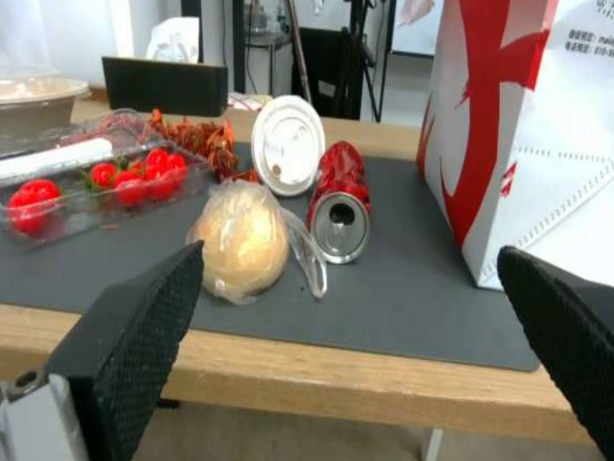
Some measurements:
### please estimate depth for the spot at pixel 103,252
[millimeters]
332 mm, roughly.

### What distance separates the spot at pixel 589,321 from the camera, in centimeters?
Depth: 8.1 cm.

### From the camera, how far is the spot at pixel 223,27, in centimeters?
Roughly 128.5 cm.

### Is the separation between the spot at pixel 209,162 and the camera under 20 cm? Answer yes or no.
no

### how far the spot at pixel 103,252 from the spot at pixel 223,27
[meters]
I'd say 1.110 m.

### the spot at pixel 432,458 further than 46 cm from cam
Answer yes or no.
yes

